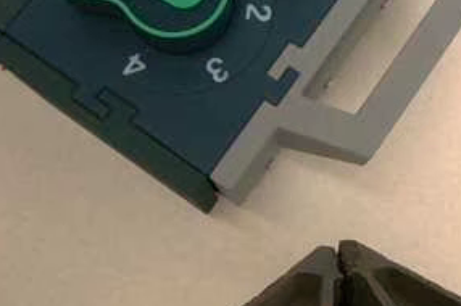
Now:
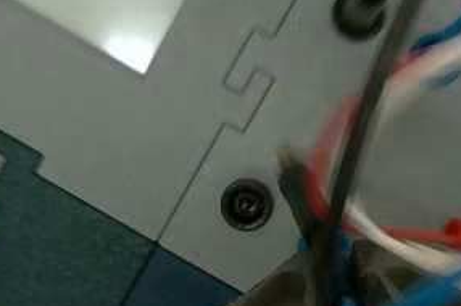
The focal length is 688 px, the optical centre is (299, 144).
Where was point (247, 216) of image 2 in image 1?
out of view
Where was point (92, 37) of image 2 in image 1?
out of view
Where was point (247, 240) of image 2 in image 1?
out of view
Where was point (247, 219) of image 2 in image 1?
out of view
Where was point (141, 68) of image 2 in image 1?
out of view
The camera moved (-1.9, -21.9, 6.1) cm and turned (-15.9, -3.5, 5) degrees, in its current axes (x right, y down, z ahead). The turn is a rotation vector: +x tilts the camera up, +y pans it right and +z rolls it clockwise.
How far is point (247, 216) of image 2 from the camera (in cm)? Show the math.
In image 1: out of view, so can't triangulate
Depth by eye ~ 18.0 cm
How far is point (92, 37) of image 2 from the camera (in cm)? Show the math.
In image 1: out of view, so can't triangulate
Depth by eye ~ 17.8 cm
